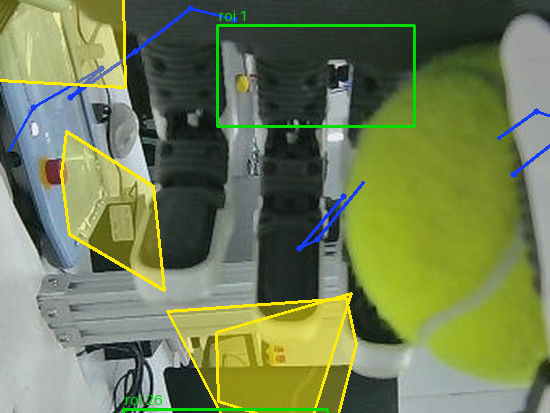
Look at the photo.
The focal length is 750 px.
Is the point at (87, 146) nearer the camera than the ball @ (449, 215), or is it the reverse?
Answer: ball @ (449, 215)
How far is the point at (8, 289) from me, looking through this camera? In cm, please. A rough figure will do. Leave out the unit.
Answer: 59
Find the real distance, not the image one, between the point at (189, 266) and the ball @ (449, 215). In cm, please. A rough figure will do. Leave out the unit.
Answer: 7
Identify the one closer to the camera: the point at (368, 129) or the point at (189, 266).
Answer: point at (368, 129)
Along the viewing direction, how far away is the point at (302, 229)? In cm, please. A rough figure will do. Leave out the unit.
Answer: 18
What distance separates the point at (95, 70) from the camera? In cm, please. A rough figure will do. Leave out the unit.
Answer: 113
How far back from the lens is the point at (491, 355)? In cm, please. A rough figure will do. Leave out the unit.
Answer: 11
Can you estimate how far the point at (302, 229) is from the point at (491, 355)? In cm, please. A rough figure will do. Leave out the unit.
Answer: 8
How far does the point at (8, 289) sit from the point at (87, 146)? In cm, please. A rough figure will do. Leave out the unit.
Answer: 41
